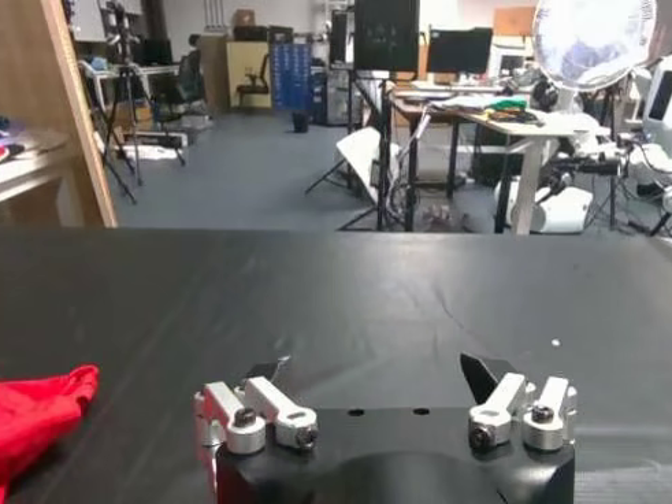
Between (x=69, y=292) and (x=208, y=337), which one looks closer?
(x=208, y=337)

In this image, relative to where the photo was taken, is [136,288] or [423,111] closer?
[136,288]

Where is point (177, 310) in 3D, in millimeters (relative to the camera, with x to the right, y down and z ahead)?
(-154, 57, 444)

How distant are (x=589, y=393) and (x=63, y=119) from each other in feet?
5.113

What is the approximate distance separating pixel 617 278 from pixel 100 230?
655 mm

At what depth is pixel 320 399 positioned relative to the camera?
0.331 metres

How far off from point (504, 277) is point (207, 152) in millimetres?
4581

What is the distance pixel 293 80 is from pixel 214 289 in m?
6.847

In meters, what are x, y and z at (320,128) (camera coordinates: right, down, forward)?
(-0.198, -1.667, 6.126)

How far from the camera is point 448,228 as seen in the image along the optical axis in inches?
109.72

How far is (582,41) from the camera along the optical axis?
1299mm

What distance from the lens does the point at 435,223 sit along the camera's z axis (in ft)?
9.147

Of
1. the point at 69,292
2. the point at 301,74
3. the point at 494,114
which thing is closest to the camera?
the point at 69,292

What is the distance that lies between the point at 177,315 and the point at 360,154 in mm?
2958

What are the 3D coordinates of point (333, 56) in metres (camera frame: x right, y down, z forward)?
(-0.016, -1.286, 2.996)

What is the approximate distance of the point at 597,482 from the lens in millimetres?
261

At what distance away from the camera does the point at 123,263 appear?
0.534 m

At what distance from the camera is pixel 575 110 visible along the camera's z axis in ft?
4.884

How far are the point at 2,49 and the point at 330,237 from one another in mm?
1275

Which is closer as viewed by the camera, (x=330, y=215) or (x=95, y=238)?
(x=95, y=238)

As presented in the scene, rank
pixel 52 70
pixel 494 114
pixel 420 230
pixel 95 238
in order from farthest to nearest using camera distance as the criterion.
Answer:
pixel 420 230
pixel 494 114
pixel 52 70
pixel 95 238

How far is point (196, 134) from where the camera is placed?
5.329 metres

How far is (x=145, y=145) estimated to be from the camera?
4596mm
